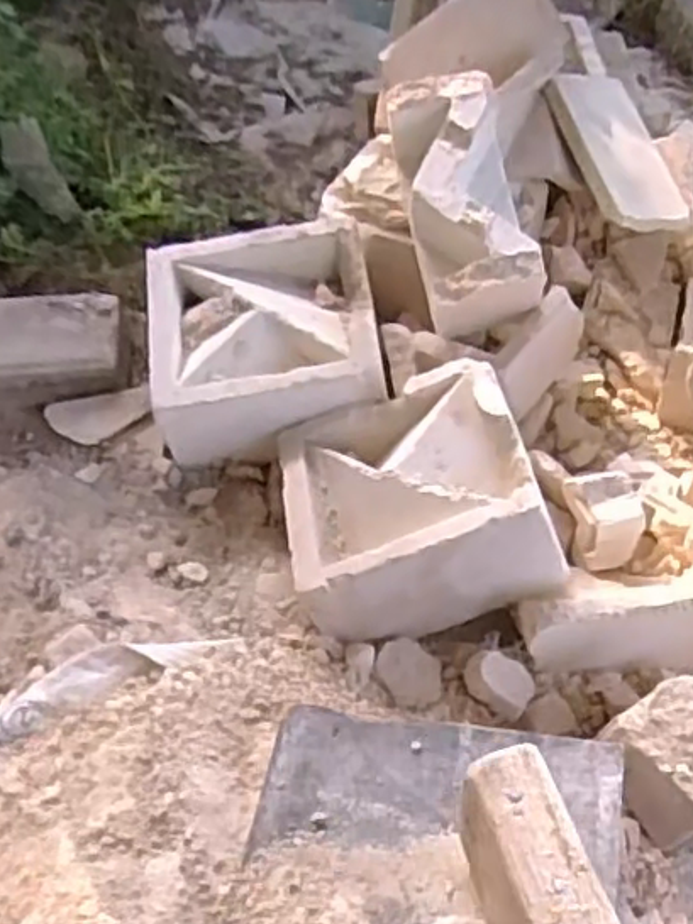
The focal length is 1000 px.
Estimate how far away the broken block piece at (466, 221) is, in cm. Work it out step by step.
Edges: (434, 76), (497, 325)
Actual size: about 23.6 cm
Apparent size = sqrt((497 - 434)^2 + (325 - 76)^2) = 257 px
Depth = focal length * actual size / apparent size = 1000 * 23.6 / 257 = 91.8 cm
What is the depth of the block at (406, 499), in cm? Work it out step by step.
Edges: (290, 557), (533, 468)
Actual size: about 22.1 cm
Apparent size = sqrt((533 - 290)^2 + (557 - 468)^2) = 259 px
Depth = focal length * actual size / apparent size = 1000 * 22.1 / 259 = 85.3 cm
